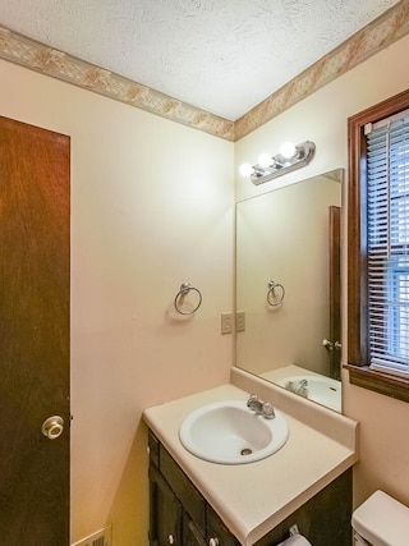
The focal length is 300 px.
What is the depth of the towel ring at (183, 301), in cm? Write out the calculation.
Opposite edges: (195, 286), (180, 315)
True size ≈ 17.3 cm
Size in the image = √((195 - 180)² + (315 - 286)²) = 33 px
Distance from the camera = focal length × true size / size in the image = 300 × 17.3 / 33 = 157.3 cm
